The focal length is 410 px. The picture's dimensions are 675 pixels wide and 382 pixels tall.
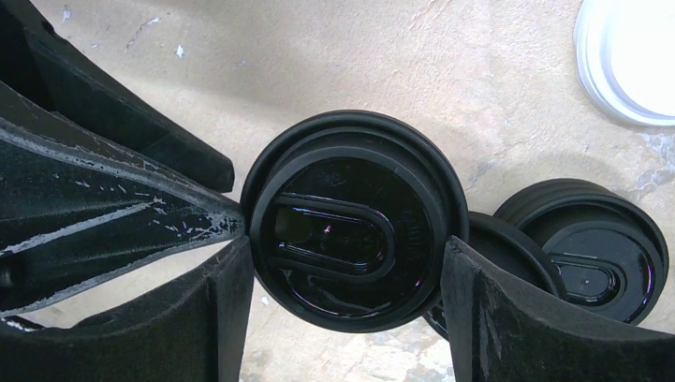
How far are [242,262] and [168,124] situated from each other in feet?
0.22

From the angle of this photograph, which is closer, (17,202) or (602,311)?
(17,202)

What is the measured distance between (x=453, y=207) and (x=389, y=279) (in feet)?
0.11

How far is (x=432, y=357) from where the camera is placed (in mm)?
270

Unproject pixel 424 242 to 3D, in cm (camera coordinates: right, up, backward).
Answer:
(3.0, -1.8, -13.9)

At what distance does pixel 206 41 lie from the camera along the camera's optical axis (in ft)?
0.78

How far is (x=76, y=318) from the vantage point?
0.31 m

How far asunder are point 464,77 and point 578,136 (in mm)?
71

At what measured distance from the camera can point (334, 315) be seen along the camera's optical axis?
0.495 ft

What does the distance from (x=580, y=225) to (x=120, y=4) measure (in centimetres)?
27.6

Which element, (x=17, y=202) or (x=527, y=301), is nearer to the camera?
(x=527, y=301)

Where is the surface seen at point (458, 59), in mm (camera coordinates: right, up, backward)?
(65, 71, -219)

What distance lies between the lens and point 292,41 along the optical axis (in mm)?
230

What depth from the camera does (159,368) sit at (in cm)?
7.3

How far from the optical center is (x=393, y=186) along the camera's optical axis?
0.14 m

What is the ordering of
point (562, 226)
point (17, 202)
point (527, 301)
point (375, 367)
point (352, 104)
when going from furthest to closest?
point (375, 367), point (352, 104), point (562, 226), point (17, 202), point (527, 301)

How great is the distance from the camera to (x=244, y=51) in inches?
9.27

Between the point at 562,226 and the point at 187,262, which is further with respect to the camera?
the point at 187,262

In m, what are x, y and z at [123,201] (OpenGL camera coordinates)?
(-0.067, -0.003, -0.130)

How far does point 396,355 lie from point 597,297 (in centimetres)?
13.1

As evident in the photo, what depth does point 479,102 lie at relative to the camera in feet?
0.73

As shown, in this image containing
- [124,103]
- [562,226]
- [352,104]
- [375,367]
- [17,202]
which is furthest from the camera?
[375,367]

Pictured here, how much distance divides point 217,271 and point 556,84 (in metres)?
0.20
